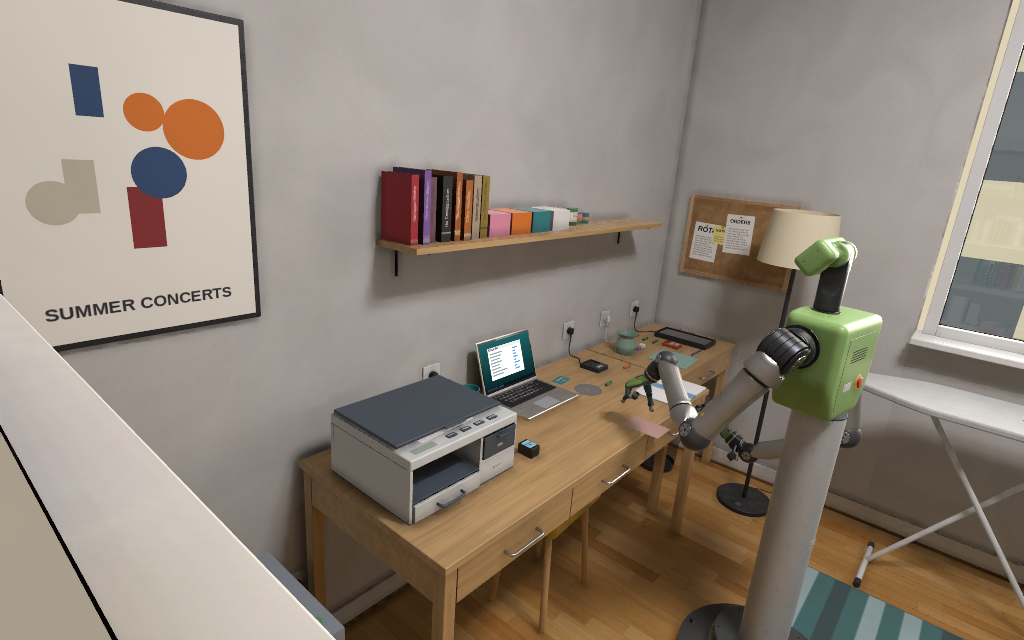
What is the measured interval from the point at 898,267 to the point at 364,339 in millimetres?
2453

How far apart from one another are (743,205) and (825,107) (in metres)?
0.58

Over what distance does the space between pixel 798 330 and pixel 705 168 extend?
183.0 cm

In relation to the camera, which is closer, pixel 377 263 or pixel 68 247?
pixel 68 247

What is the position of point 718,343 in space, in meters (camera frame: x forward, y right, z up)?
(3.172, 1.161, -0.132)

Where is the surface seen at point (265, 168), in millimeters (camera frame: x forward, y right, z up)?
(1465, -640, 393)

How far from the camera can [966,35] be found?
235.4cm

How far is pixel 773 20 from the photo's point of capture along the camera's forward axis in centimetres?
280.6

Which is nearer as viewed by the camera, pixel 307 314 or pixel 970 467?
pixel 307 314

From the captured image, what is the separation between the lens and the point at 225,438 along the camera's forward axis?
5.122ft

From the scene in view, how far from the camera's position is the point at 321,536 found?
1812 millimetres

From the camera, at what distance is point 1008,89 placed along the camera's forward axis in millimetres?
2319

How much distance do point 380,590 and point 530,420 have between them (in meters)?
0.88

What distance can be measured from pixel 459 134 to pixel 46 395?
181.8 cm

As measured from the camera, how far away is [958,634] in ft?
7.38

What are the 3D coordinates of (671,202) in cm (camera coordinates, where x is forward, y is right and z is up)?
(331.1, 93.6, 68.9)

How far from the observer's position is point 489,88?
1995 mm

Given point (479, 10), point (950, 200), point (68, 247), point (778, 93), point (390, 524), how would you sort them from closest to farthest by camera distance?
point (68, 247) → point (390, 524) → point (479, 10) → point (950, 200) → point (778, 93)

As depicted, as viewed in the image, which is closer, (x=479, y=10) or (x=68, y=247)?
(x=68, y=247)

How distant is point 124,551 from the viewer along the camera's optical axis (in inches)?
6.45

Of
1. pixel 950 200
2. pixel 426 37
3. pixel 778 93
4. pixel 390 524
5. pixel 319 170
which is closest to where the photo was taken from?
pixel 390 524

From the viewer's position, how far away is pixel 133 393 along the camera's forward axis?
53.38 inches

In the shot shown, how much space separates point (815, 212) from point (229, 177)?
2.51 metres
